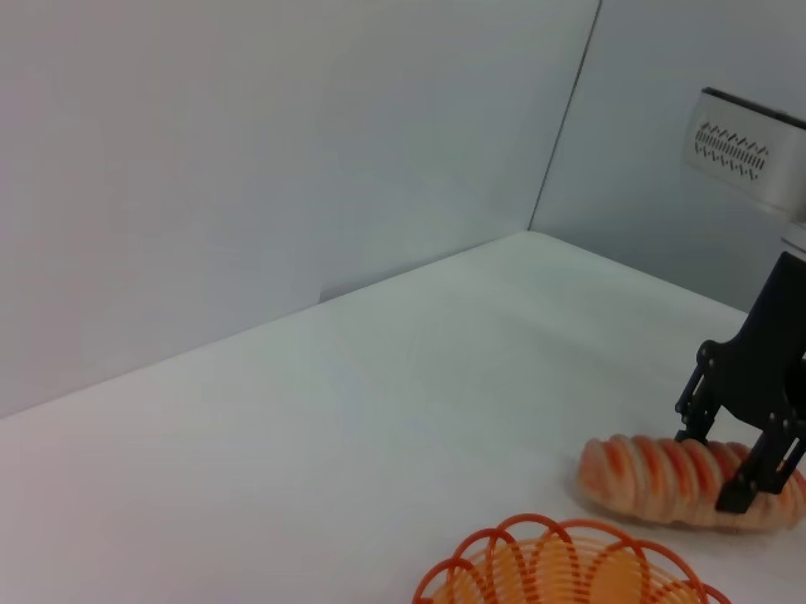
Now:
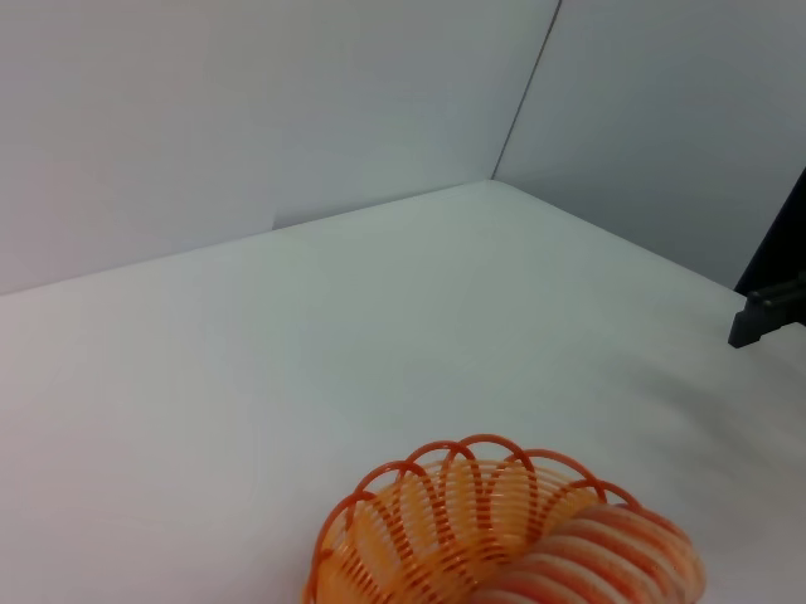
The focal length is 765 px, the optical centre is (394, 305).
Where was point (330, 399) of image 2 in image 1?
[382, 476]
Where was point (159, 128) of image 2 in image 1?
[204, 225]
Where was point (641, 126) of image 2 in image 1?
[673, 166]
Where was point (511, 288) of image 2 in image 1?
[555, 343]
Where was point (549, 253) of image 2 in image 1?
[590, 302]
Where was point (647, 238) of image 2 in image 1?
[690, 276]
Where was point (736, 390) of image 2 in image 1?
hidden
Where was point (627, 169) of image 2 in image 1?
[663, 209]
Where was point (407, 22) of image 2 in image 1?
[432, 95]
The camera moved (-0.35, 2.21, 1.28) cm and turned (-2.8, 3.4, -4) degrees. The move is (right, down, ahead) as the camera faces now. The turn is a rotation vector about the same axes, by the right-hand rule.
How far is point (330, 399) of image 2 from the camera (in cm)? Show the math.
Match in image 1: (382, 476)
Lens distortion: small
With the camera's turn undone = (382, 476) rotated by (2.8, -3.4, 4) degrees = (326, 435)
Parallax in y = 435 - 399 = 36 px
Pixels from centre = 435 - 305 = 130 px
Depth = (focal length * move down - pixels from centre * move ahead) / parallax = (765 * 2.21 - 130 * 1.28) / 36 = (1690.65 - 166.4) / 36 = 1524.25 / 36 = 42.3 cm
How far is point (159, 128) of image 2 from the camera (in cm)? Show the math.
Match in image 1: (204, 225)
Lens distortion: small
With the camera's turn undone = (204, 225) rotated by (2.8, -3.4, 4) degrees = (161, 170)
Parallax in y = 170 - 128 = 42 px
Pixels from centre = 170 - 305 = -135 px
Depth = (focal length * move down - pixels from centre * move ahead) / parallax = (765 * 2.21 - (-135) * 1.28) / 42 = (1690.65 - (-172.8)) / 42 = 1863.45 / 42 = 44.4 cm
